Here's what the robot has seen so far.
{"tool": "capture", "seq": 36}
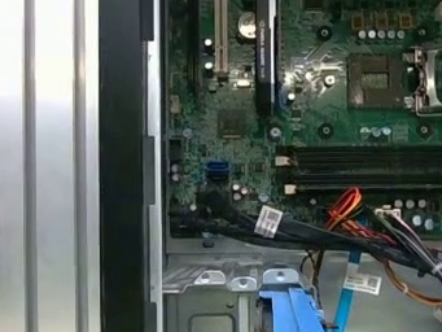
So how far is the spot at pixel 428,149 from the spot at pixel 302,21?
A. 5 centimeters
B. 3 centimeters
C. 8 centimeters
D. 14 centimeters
D
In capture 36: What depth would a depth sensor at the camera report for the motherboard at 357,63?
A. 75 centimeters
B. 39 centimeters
B
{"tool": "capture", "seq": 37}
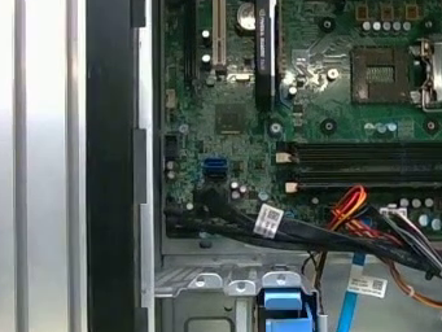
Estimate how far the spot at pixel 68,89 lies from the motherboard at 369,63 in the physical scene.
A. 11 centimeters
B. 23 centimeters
B
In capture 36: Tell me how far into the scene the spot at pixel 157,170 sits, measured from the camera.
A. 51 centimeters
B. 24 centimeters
B
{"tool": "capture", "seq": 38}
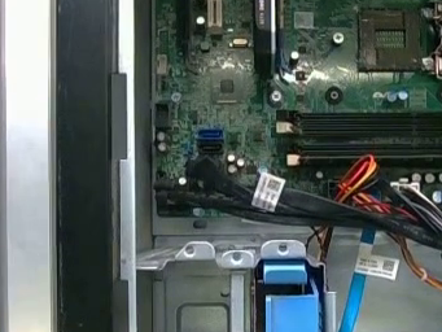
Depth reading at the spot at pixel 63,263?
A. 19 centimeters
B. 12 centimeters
A
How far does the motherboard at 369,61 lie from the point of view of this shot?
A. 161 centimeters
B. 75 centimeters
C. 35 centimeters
C
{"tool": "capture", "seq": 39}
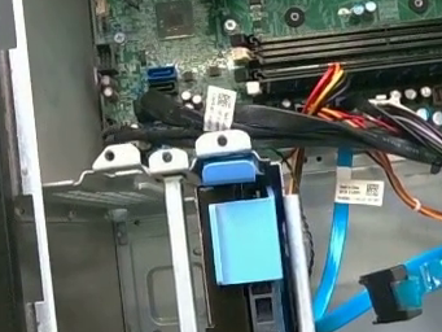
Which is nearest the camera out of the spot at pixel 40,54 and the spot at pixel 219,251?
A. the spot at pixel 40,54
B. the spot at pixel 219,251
B
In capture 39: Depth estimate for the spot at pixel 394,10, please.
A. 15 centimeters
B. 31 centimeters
B
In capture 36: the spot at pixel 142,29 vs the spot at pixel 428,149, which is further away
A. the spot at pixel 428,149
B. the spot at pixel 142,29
A
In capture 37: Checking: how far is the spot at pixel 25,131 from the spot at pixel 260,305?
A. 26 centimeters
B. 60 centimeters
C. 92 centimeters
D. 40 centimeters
A
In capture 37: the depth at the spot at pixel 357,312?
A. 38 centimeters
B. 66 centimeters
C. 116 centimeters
A
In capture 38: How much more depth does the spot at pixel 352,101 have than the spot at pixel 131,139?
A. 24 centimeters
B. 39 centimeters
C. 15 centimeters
C
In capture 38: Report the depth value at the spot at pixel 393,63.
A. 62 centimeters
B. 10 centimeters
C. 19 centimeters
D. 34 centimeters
D
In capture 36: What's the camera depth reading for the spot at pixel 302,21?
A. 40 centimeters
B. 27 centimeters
A
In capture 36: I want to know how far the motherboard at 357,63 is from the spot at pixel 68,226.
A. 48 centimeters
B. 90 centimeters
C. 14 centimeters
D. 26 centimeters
D
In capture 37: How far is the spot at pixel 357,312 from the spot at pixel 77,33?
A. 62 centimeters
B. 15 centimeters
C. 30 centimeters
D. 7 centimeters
C
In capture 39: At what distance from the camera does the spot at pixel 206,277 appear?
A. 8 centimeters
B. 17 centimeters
B
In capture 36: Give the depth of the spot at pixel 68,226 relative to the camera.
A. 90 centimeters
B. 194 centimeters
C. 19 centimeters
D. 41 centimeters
D
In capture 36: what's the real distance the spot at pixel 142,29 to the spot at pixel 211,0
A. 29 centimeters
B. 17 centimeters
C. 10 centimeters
B
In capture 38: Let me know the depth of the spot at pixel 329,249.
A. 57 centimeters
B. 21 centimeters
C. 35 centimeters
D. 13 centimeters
C
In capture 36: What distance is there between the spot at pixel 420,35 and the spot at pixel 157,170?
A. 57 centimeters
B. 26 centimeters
B
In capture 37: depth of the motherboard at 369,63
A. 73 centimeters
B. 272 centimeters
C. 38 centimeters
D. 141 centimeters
C
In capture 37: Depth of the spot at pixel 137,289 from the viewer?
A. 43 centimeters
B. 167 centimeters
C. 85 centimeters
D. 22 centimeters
D
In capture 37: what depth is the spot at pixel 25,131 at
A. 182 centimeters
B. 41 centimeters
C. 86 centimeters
B
